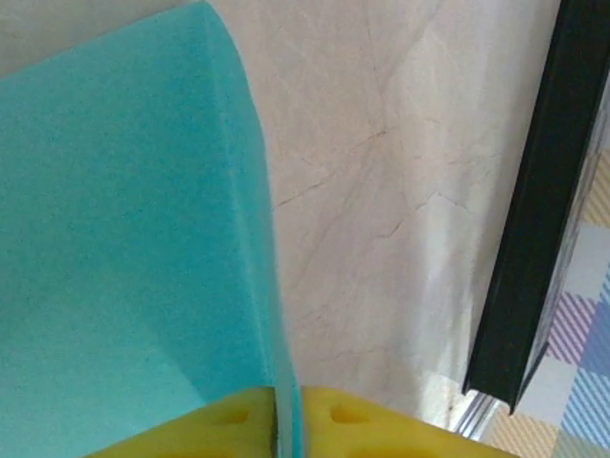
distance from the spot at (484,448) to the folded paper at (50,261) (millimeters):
73
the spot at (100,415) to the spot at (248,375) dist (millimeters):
44
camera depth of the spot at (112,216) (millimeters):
102
